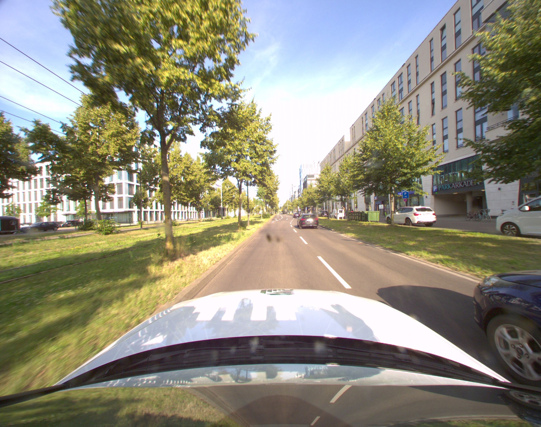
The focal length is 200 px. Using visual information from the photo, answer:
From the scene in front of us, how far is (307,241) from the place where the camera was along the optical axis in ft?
35.4

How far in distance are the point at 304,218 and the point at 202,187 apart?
23106 millimetres

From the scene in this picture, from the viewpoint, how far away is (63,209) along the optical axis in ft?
181

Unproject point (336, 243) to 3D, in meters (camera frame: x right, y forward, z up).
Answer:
(3.10, 10.03, -1.53)

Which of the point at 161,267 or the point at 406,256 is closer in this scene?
the point at 161,267

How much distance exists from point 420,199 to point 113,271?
37.9m

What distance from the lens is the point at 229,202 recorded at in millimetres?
56500

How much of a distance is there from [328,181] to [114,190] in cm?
3211

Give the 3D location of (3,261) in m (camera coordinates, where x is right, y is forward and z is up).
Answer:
(-9.51, 7.09, -1.69)

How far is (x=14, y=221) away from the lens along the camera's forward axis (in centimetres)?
2640

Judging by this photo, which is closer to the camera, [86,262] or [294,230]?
[86,262]

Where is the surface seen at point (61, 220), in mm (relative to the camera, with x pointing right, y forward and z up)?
(-59151, 56286, -2261)

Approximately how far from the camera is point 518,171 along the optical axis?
6.77m

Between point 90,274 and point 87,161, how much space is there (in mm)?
13931

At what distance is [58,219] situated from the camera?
55.9 meters

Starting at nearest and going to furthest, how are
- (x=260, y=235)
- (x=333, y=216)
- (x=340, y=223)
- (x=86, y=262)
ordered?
(x=86, y=262)
(x=260, y=235)
(x=340, y=223)
(x=333, y=216)

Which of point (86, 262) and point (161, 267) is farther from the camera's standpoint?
point (86, 262)

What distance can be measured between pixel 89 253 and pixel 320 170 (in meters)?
32.9

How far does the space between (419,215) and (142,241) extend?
1918 centimetres

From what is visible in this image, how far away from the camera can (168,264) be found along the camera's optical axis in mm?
5298

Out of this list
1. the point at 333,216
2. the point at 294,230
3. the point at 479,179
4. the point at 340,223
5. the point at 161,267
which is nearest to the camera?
the point at 161,267

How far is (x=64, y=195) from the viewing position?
24411 mm

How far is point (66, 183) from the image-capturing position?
23.9 metres
